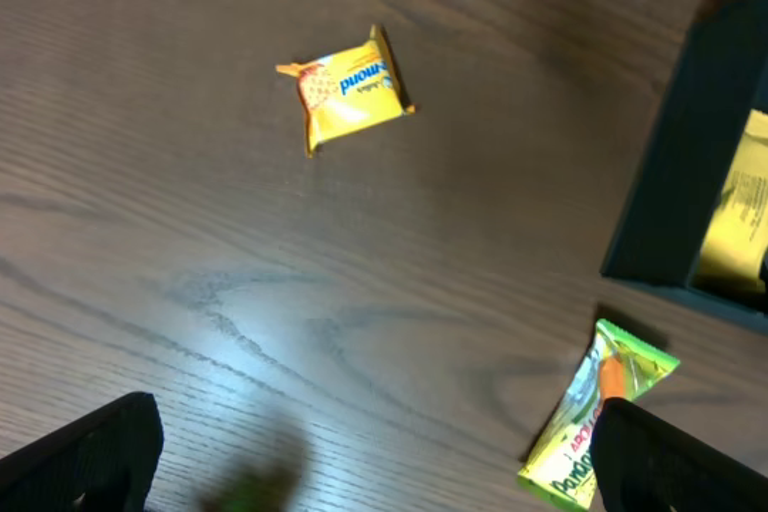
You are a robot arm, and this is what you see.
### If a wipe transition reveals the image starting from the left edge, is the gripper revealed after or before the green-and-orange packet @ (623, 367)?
Before.

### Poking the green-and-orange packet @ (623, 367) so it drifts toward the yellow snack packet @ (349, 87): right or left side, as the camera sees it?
Right.

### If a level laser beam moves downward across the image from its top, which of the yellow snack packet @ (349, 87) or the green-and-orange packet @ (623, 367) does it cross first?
The yellow snack packet.

